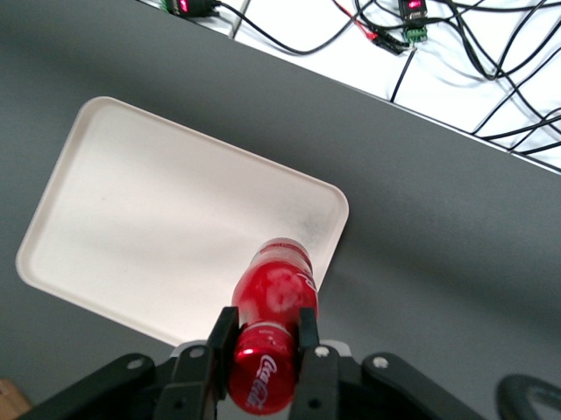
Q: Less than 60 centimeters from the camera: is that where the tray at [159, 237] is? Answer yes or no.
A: Yes
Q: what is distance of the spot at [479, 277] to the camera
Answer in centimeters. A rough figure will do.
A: The spot at [479, 277] sits about 44 centimeters away.
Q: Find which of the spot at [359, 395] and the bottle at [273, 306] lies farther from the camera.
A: It's the bottle at [273, 306].
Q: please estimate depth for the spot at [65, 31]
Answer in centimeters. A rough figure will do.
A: 46 centimeters or so.
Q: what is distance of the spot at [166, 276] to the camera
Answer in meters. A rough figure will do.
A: Roughly 0.44 meters from the viewpoint.
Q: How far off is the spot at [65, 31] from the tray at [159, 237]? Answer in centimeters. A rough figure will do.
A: Just about 31 centimeters.
